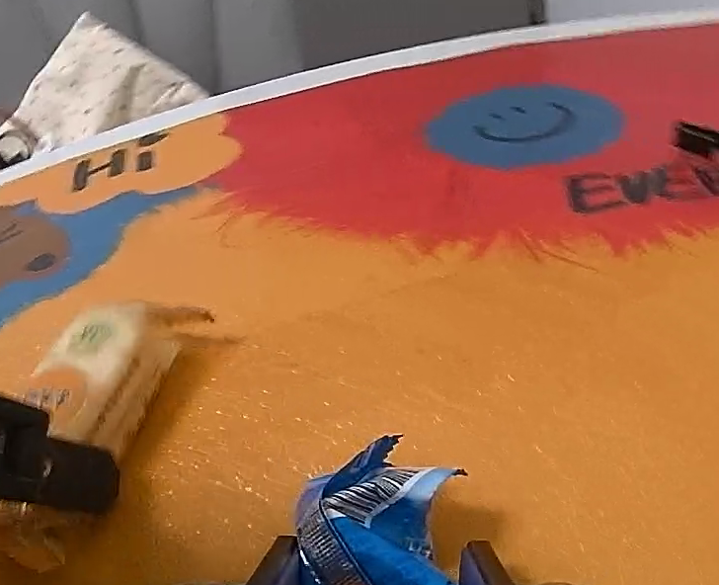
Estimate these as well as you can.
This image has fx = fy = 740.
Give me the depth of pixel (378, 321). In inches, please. 9.9 in
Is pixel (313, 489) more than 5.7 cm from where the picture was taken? yes
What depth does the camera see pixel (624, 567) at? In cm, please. 16.1 cm
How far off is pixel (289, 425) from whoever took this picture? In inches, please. 8.7 in
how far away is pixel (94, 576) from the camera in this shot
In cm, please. 18.6 cm
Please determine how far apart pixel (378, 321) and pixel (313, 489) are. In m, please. 0.115 m
